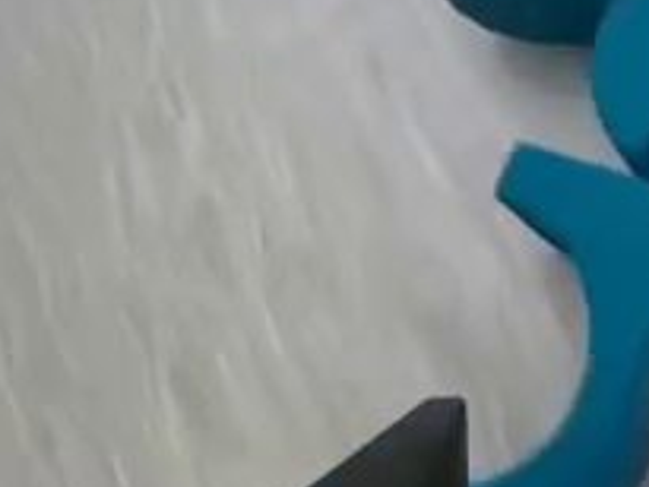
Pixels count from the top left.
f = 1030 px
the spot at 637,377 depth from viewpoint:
12.7 cm
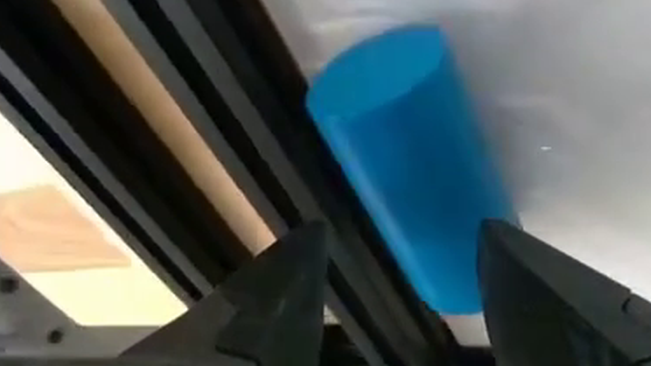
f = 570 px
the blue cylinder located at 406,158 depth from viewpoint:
10.1 cm
